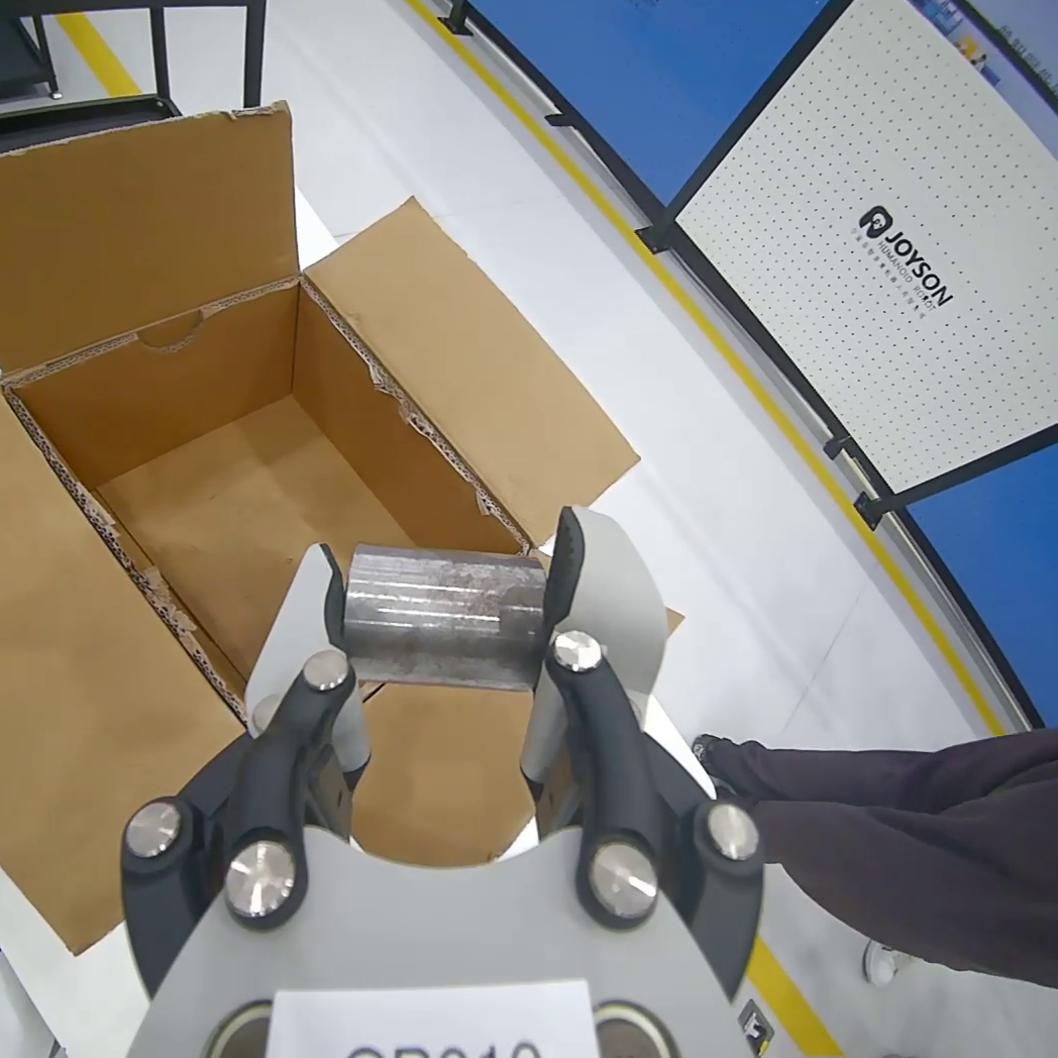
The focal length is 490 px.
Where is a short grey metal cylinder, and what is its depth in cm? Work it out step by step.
Location: (441, 628)
Endpoints: (436, 686), (444, 550)
Size in pixels = √((444 − 436)² + (686 − 550)²) = 136 px
True size ≈ 3.3 cm
Distance from the camera = focal length × true size ÷ size in pixels = 490 × 3.3 ÷ 136 = 11.9 cm
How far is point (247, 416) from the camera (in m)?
0.503
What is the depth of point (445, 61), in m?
2.098
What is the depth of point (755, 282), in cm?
187.4
